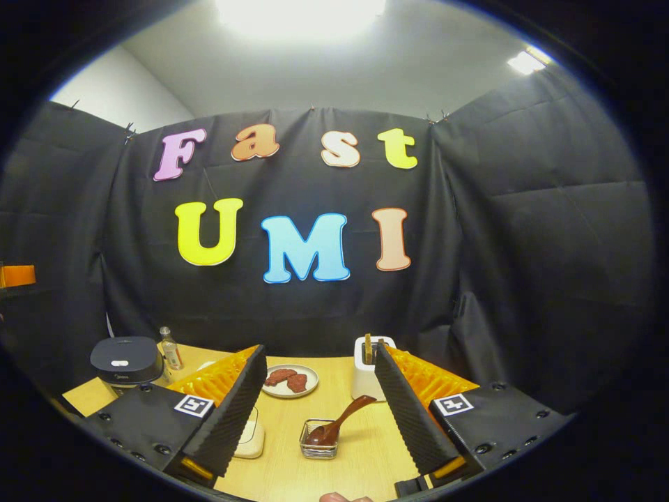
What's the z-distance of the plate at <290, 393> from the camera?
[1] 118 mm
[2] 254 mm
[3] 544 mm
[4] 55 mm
3

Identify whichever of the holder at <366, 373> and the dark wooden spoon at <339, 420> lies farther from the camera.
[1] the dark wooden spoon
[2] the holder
2

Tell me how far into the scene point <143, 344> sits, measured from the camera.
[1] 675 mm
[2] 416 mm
2

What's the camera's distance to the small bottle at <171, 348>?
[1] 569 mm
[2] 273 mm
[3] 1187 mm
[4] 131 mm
1

